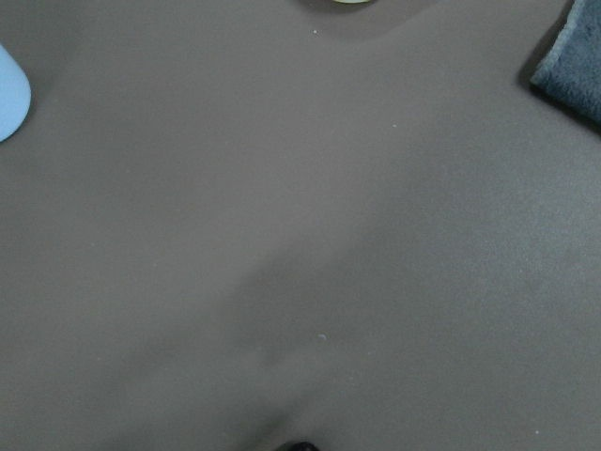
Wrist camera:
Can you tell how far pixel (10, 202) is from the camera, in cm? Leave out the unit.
24.1
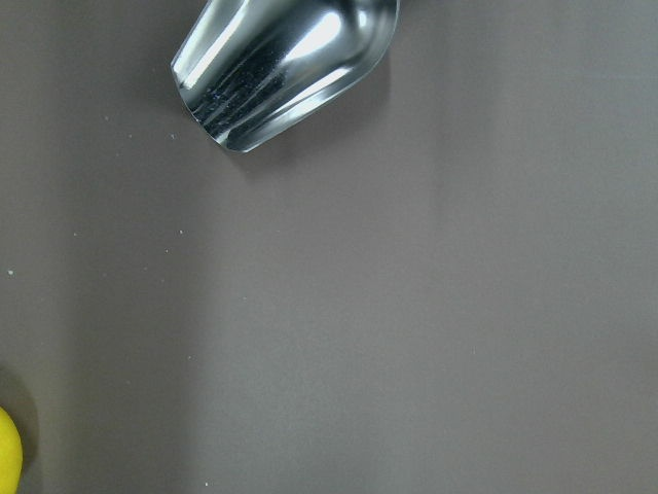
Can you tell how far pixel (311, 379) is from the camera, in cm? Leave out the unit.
33.3
